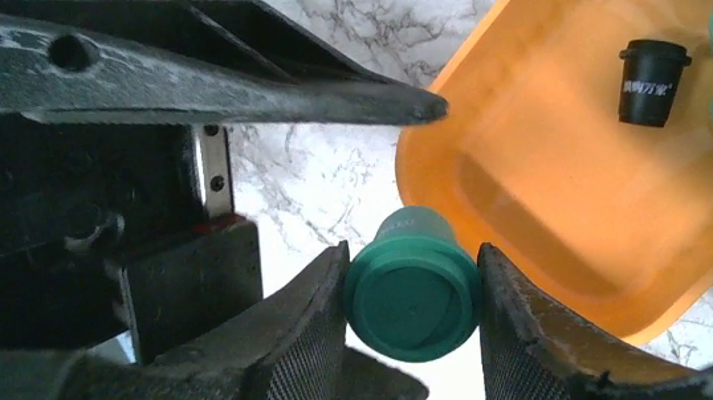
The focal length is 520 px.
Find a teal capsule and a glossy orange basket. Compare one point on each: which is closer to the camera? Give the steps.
Teal capsule: at (408, 298), depth ~ 12.3 cm
Glossy orange basket: at (551, 208), depth ~ 31.2 cm
Compare the depths: 12.3 < 31.2
Answer: teal capsule
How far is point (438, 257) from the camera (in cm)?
12.1
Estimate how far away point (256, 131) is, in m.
0.394
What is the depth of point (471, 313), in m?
0.110
